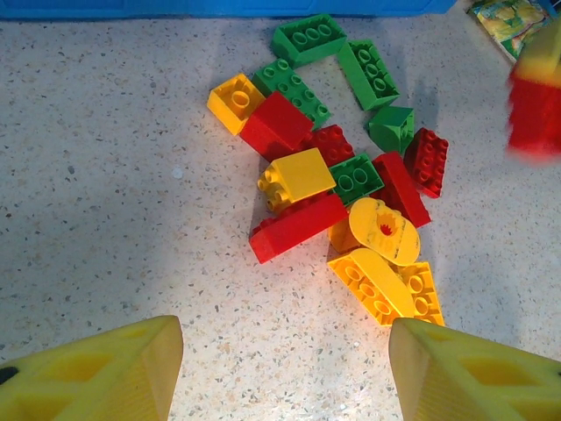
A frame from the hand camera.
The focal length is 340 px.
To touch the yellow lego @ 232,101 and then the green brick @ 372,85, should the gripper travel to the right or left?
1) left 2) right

2

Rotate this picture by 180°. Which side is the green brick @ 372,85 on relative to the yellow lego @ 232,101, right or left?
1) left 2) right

1

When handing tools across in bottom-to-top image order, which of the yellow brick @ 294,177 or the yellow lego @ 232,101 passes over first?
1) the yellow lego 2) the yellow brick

2

